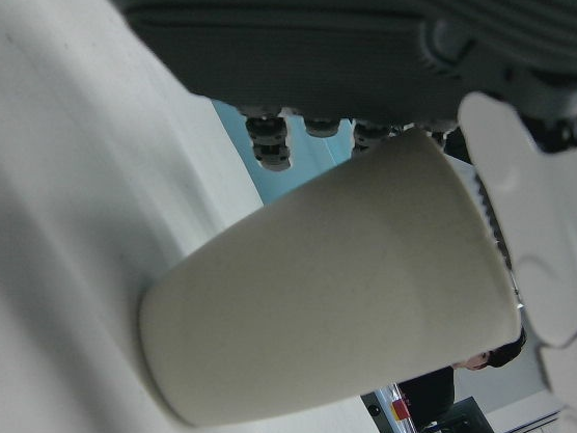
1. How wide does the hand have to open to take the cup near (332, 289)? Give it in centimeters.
about 5.0 cm
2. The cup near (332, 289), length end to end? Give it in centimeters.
about 8.5 cm
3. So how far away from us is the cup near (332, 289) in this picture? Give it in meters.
about 0.102 m
